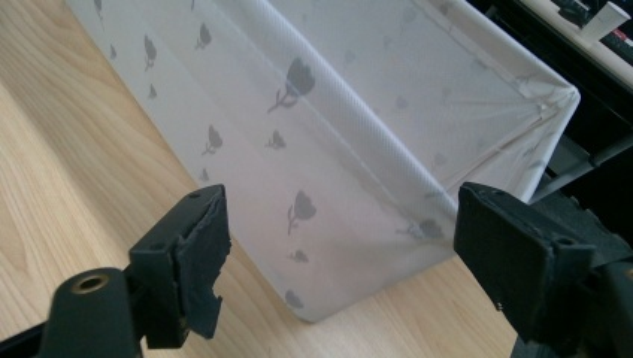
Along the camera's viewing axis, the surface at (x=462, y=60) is 36.7 centimeters out.
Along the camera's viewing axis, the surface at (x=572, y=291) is 6.3 centimeters out.
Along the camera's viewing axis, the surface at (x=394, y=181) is 15.1 centimeters out.
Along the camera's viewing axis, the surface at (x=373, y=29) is 42.1 centimeters out.
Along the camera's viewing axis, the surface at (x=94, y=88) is 32.6 centimeters out.
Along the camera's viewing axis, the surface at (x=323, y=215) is 19.4 centimeters out.
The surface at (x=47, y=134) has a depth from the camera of 28.2 centimeters.
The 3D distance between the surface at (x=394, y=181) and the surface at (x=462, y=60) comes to 28.6 centimeters.
